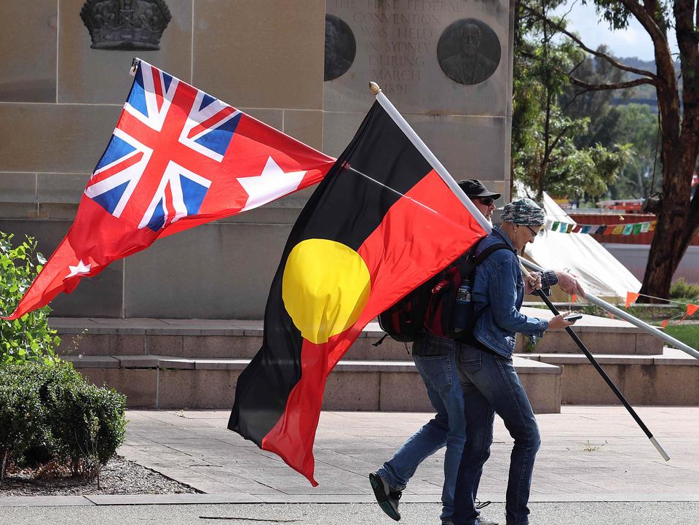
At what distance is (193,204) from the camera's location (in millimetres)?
12712

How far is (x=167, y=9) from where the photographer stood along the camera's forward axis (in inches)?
1021

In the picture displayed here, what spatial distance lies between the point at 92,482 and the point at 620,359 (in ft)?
38.2

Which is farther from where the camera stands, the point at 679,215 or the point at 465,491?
the point at 679,215

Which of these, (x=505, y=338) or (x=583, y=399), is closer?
(x=505, y=338)

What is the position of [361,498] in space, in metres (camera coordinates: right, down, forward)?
(0.07, 1.42, 14.35)

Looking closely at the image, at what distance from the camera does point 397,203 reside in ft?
39.7

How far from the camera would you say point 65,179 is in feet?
84.5

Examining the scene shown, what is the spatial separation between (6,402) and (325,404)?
8.94 meters

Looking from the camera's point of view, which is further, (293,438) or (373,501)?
(373,501)

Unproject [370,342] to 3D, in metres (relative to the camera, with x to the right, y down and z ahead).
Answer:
(0.22, 0.81, 24.11)

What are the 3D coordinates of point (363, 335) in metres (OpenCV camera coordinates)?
(0.14, 0.73, 23.95)

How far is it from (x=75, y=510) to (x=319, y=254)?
2257mm

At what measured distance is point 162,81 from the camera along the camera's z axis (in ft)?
43.3

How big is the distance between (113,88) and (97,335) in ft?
12.9

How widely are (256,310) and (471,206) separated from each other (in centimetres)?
1398

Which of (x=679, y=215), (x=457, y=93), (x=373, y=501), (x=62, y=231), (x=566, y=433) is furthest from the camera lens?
(x=679, y=215)

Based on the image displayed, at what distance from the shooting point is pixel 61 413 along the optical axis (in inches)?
573

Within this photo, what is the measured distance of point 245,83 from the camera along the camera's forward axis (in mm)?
26217

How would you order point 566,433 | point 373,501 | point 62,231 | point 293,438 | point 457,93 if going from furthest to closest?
point 457,93
point 62,231
point 566,433
point 373,501
point 293,438

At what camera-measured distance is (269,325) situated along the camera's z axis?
462 inches

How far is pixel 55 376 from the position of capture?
14918 millimetres

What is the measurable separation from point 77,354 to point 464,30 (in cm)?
950
